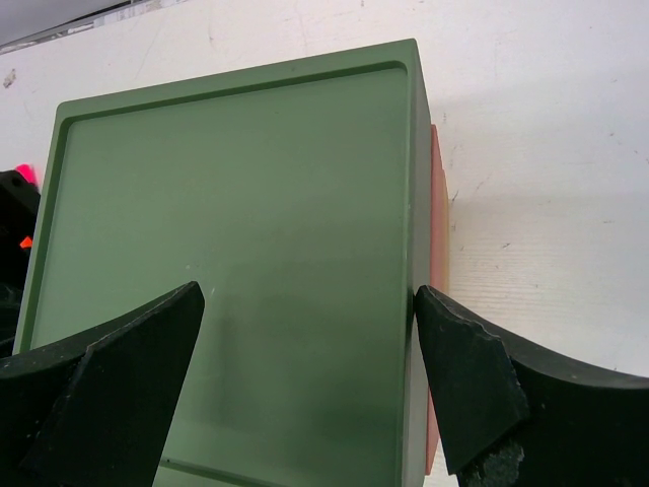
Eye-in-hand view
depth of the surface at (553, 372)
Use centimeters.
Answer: 7.0cm
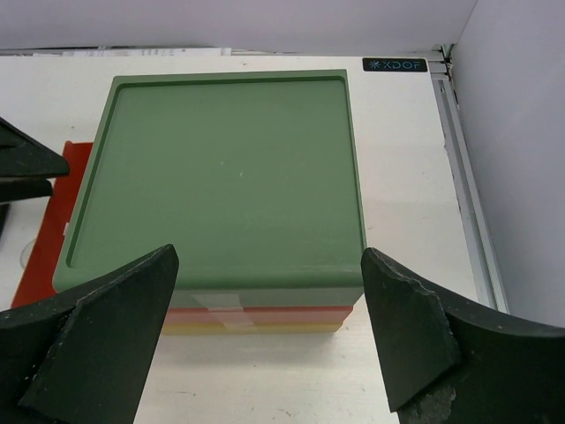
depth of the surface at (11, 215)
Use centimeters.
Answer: 48.7cm
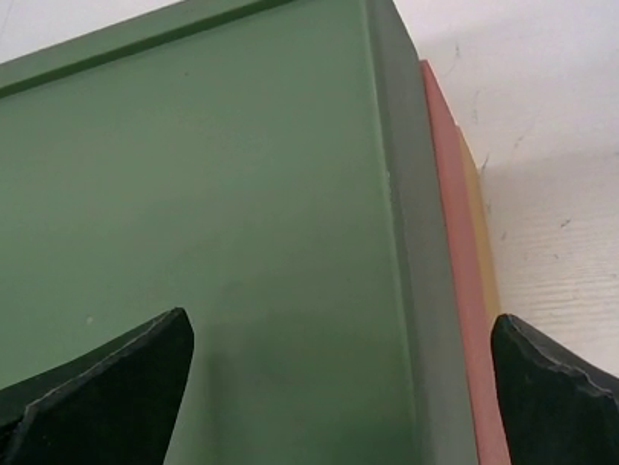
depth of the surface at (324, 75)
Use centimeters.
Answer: 16.2cm
